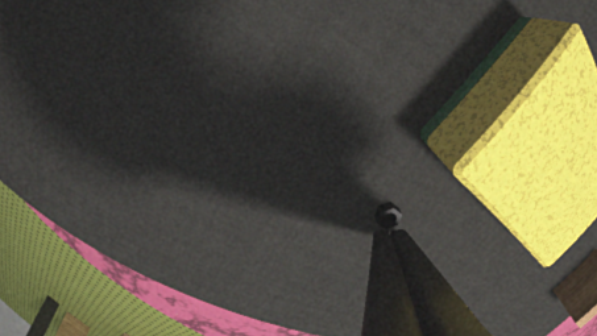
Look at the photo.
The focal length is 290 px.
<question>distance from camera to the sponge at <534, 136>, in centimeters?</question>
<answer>Approximately 6.5 cm</answer>
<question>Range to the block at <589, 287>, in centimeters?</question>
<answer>Approximately 13.4 cm</answer>
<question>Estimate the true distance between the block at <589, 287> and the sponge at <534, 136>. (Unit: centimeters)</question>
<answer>Approximately 21.5 cm</answer>
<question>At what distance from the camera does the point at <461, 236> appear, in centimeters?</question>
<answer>Approximately 12.4 cm</answer>
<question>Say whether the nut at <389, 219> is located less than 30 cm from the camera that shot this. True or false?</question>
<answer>True</answer>
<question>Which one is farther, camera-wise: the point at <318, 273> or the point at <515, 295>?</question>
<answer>The point at <515, 295></answer>
